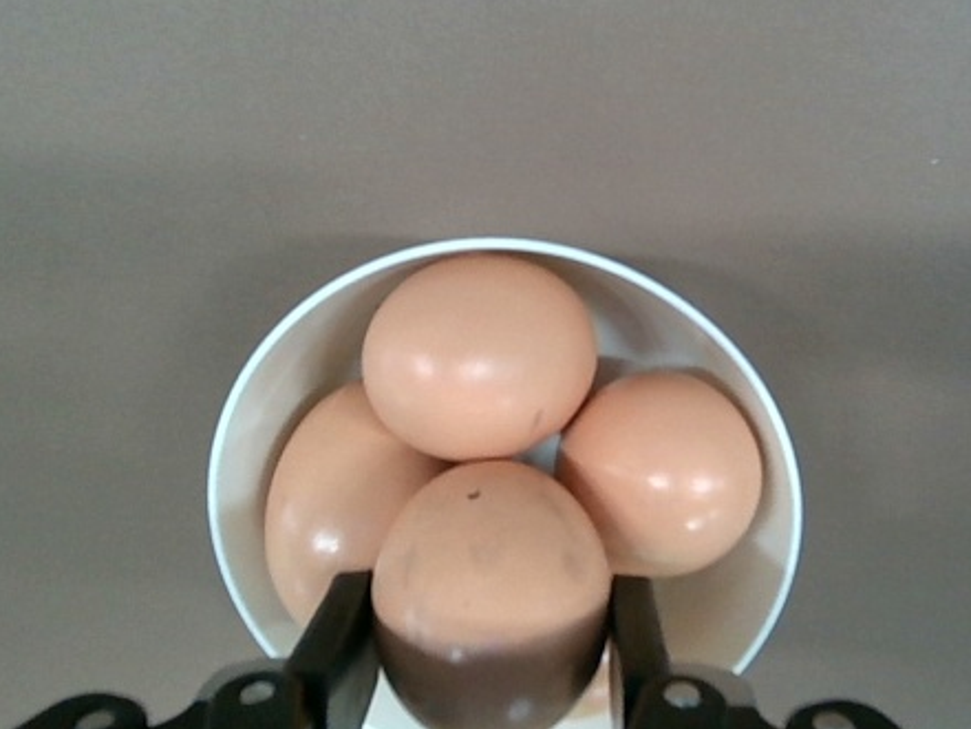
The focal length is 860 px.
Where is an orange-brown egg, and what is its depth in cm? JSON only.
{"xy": [491, 586], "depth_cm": 14.2}
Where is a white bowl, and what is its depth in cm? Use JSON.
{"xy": [720, 608], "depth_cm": 19.0}
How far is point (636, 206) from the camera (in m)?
0.20
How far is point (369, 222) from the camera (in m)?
0.20
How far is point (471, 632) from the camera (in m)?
0.14
